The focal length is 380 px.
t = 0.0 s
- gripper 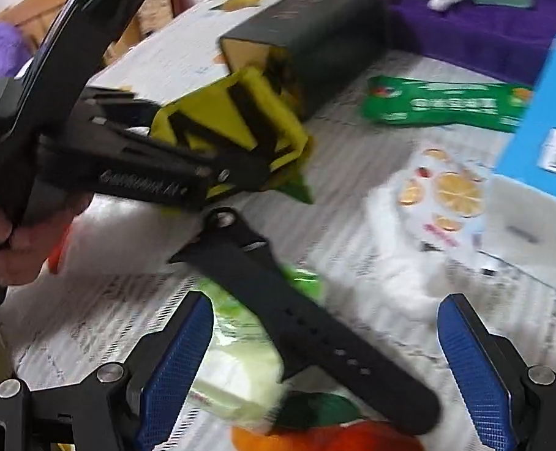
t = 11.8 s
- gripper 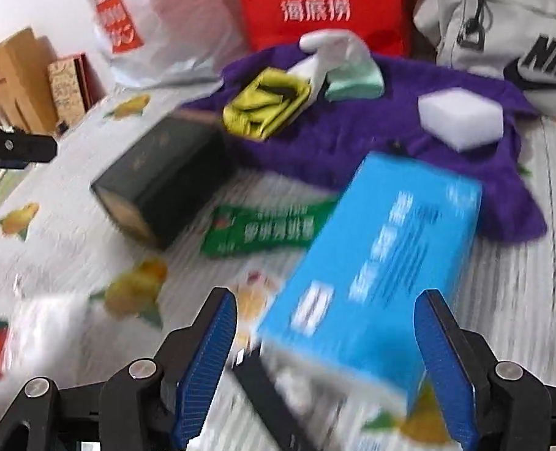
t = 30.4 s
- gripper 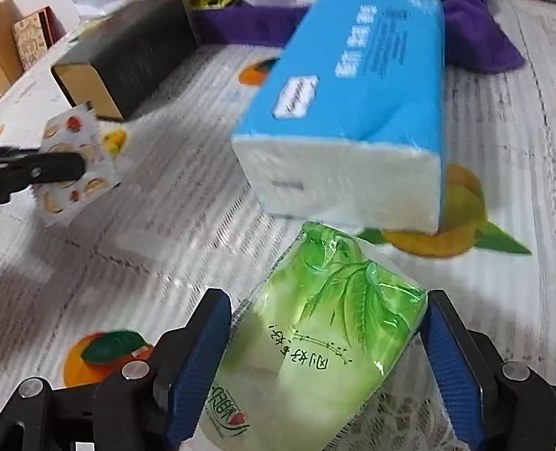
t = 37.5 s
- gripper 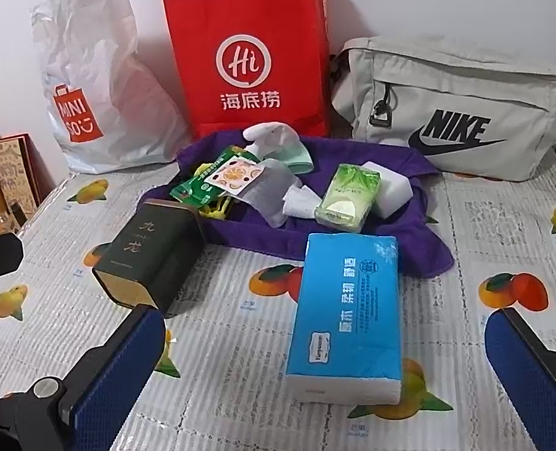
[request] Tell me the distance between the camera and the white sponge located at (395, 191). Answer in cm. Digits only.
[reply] 41.9
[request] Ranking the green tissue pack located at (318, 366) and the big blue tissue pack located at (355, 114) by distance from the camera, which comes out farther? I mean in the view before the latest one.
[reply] big blue tissue pack
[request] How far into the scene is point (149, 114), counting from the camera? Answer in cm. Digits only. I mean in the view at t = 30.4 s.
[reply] 28.3
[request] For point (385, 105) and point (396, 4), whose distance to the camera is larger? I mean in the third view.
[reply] point (396, 4)
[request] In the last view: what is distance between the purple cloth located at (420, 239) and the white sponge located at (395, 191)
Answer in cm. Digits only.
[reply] 7.0
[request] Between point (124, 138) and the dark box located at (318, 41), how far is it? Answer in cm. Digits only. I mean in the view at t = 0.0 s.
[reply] 14.1
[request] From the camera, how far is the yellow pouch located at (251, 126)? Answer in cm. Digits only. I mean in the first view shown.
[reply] 22.6
